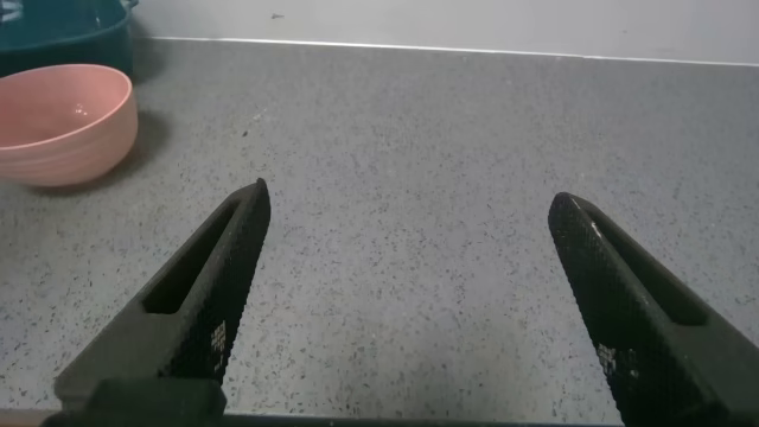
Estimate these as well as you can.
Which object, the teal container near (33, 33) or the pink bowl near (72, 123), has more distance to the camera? I'd go with the teal container.
